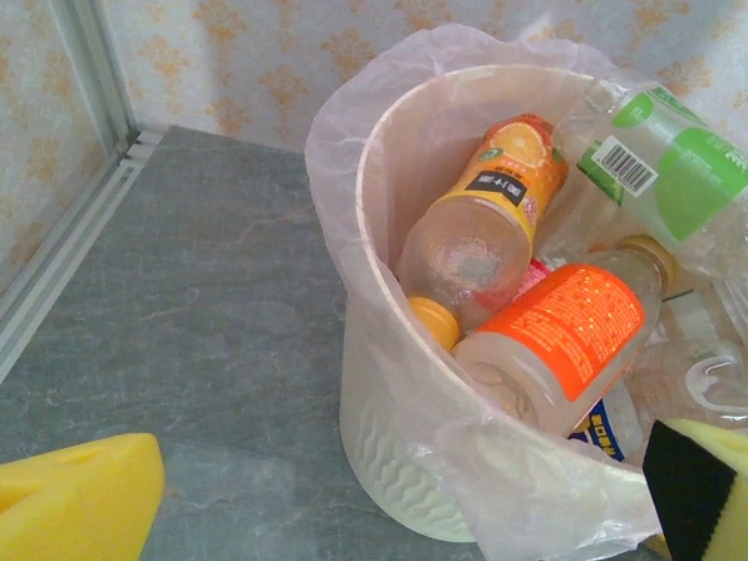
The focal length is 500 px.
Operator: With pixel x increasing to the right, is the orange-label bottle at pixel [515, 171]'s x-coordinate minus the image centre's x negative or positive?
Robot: positive
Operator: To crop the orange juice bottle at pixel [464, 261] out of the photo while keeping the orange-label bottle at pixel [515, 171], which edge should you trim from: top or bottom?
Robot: bottom
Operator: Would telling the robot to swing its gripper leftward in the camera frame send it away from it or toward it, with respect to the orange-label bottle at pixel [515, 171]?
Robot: away from it
